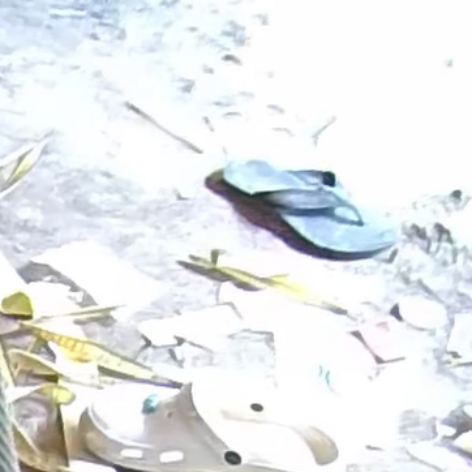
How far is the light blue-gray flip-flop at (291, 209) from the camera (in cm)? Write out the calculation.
Edges: (234, 161), (382, 253)
True size ≈ 24.2 cm
Size in the image = √((382 - 234)² + (253 - 161)²) = 174 px
Focal length ≈ 890 px
Depth = focal length × true size / size in the image = 890 × 24.2 / 174 = 123.8 cm
